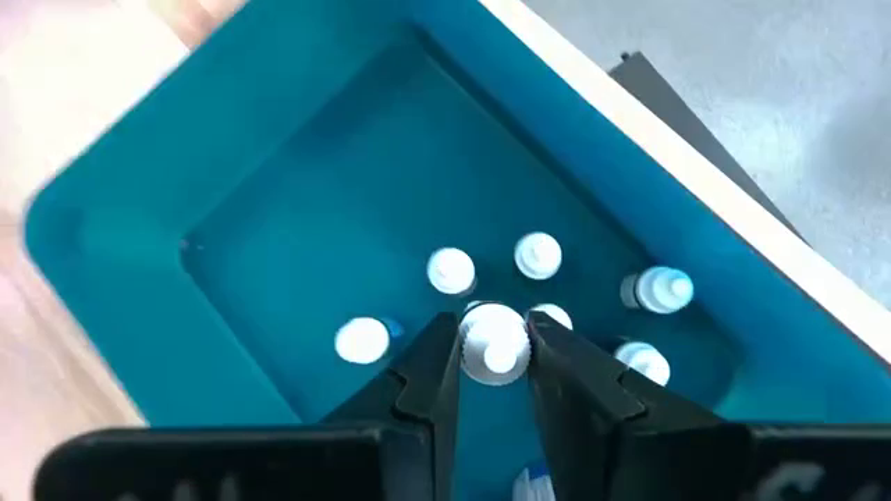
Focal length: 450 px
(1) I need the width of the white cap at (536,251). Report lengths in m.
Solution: 0.018 m
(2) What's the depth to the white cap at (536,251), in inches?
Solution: 6.6 in
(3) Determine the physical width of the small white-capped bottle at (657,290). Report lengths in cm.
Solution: 1.6 cm
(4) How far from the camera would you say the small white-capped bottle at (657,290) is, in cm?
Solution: 16.2 cm
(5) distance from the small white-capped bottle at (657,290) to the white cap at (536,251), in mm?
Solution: 45 mm
